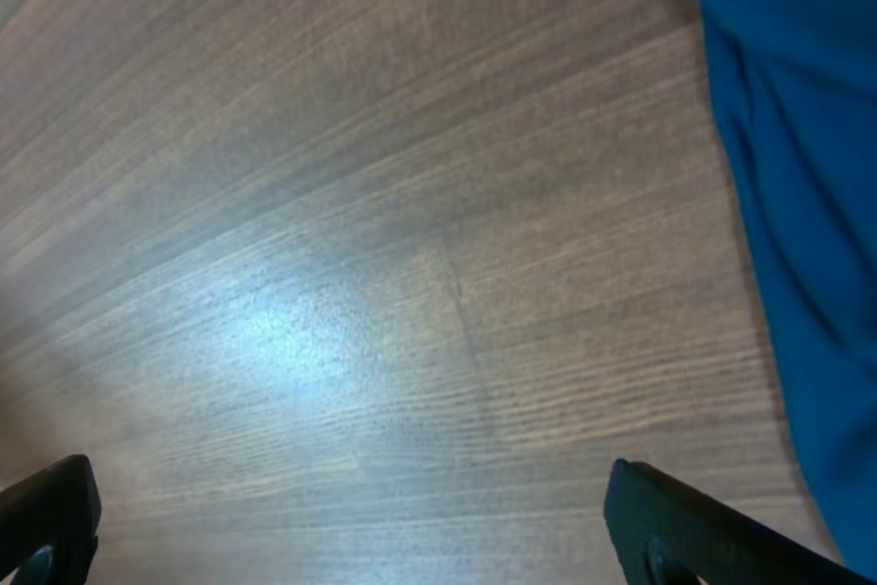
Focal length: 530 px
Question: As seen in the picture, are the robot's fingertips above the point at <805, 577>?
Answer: Yes.

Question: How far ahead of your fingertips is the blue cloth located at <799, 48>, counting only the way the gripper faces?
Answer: 10.6cm.

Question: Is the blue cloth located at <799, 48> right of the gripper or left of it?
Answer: Right.

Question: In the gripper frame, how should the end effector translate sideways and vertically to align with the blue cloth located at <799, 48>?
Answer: Right by 13.3cm, then up by 7.2cm.

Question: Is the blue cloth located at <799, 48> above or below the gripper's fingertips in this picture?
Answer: Above.

